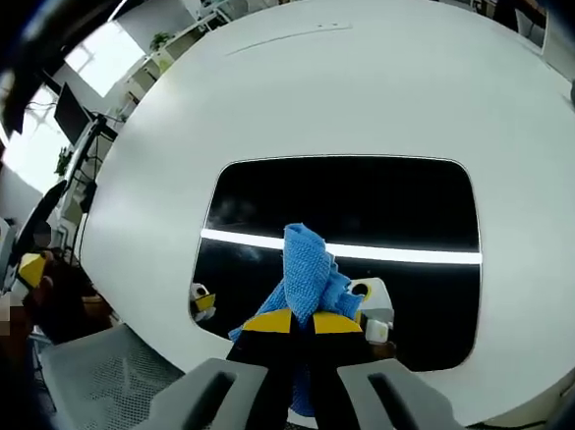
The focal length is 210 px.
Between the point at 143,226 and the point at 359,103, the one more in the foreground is the point at 359,103.
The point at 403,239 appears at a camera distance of 12.3 centimeters.
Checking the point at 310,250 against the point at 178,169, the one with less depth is the point at 310,250.
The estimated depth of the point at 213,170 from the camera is 21.4 centimeters.
